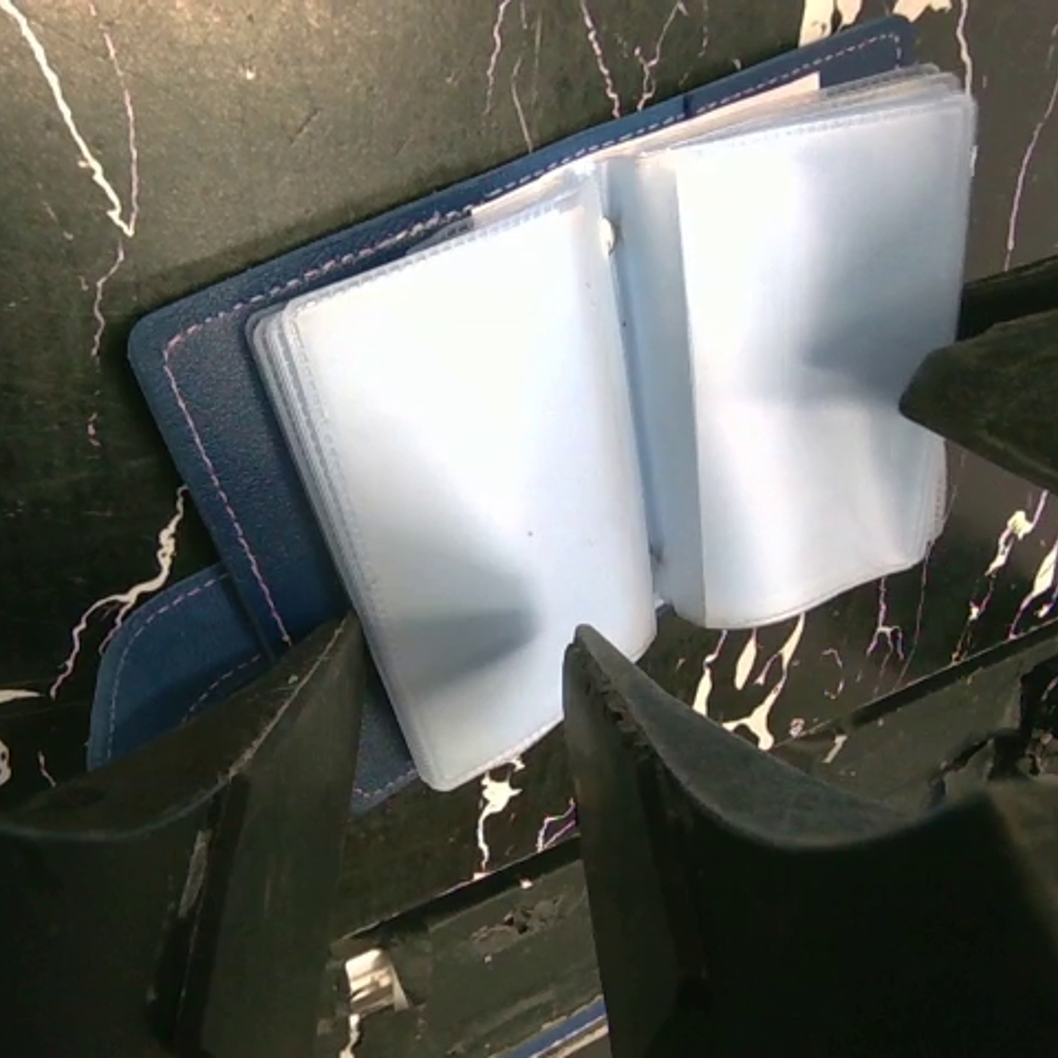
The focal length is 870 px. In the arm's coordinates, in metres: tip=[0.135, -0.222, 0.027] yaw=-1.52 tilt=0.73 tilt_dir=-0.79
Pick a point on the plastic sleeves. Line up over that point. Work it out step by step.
Plastic sleeves: pixel (441, 441)
Where the gripper would land: (456, 643)
Error right in the image: about -0.002 m
Error up in the image: about 0.037 m
Image right, in the arm's axes = (cos(yaw), sin(yaw)) = (cos(-1.52), sin(-1.52)) = (0.051, -0.999)
Image up, in the arm's axes = (-sin(yaw), cos(yaw)) = (0.999, 0.051)
Move = error right * image right + error up * image up = -0.002 * (0.051, -0.999) + 0.037 * (0.999, 0.051) = (0.037, 0.004) m
Target = tip + move = (0.135, -0.222) + (0.037, 0.004) = (0.172, -0.218) m
Distance to move = sqrt(0.037^2 + 0.004^2) = 0.037 m
Lined up already (within 0.02 m)? 0.037 >= 0.02, so no
